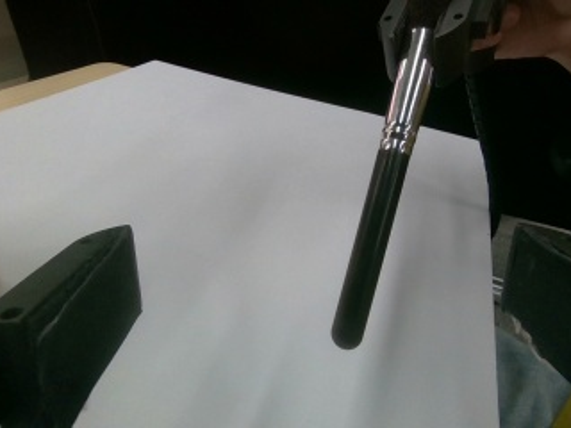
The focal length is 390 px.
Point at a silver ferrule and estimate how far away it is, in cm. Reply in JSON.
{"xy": [413, 84], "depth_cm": 13.6}
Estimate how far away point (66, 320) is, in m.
0.062
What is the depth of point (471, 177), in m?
0.411
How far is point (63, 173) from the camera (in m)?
0.326
